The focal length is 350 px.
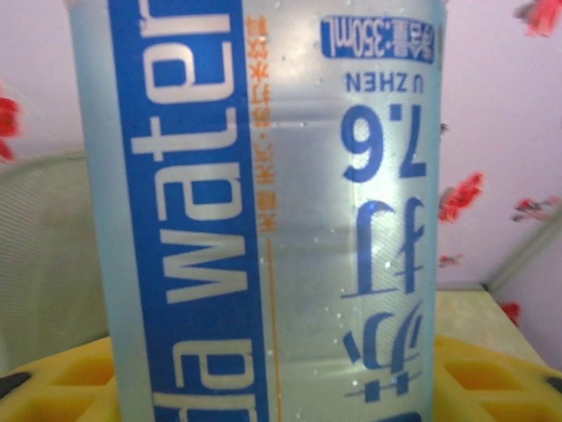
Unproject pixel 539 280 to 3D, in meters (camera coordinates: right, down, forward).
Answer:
(0.587, 0.159, 0.776)

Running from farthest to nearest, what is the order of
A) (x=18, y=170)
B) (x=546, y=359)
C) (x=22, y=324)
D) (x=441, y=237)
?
(x=546, y=359) → (x=441, y=237) → (x=22, y=324) → (x=18, y=170)

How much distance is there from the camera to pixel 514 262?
0.811 metres

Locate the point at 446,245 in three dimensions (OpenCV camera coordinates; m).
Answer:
(0.352, 0.074, 0.731)

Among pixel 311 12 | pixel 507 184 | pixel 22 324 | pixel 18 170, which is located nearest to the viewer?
pixel 311 12

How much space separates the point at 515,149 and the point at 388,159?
0.680 meters

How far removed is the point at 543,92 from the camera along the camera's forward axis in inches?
21.03

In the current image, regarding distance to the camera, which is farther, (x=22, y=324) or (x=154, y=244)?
(x=22, y=324)

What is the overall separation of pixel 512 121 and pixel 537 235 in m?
0.352

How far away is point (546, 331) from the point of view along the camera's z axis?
2.493 feet

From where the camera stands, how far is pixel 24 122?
1.245 feet

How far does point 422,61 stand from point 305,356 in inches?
1.93

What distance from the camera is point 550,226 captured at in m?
0.748

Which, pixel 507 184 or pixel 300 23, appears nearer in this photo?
pixel 300 23

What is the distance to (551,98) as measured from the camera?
21.48 inches

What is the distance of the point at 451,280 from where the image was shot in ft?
2.710

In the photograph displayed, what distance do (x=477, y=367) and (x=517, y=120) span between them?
0.626 meters

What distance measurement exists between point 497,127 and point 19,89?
0.655 m

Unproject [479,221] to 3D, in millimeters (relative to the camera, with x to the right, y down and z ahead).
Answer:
(407, 21, 704)

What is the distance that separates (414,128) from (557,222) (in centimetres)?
89.5

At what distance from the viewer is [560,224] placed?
73.4 centimetres

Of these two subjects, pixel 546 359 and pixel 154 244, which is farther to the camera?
pixel 546 359

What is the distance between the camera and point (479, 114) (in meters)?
0.531
